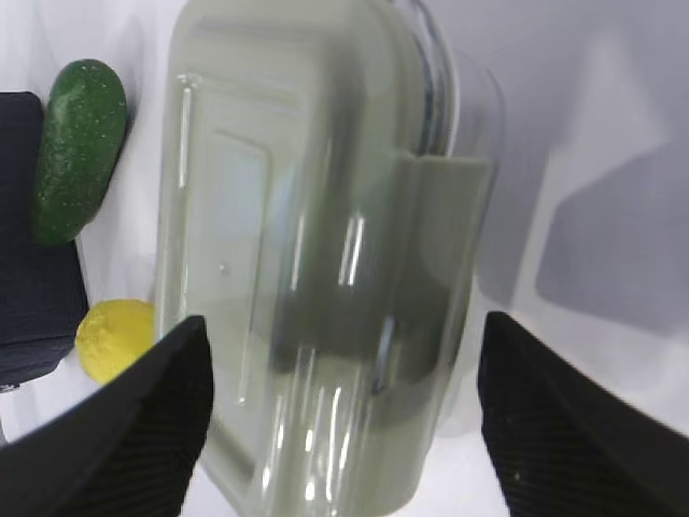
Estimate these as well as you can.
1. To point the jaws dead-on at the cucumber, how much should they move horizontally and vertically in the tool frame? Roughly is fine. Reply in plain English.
In the plane at right angles to the fingers, the tool must move to align with the cucumber by 14 centimetres to the left and 1 centimetre up.
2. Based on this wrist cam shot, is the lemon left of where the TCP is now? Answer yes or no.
Yes.
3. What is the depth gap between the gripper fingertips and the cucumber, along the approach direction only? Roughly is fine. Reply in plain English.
Looking down the gripper's axis, the fingertips are behind the cucumber by 20 centimetres.
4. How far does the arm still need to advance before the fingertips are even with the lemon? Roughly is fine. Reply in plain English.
The remaining forward travel before the fingers are even with the lemon is 14 centimetres.
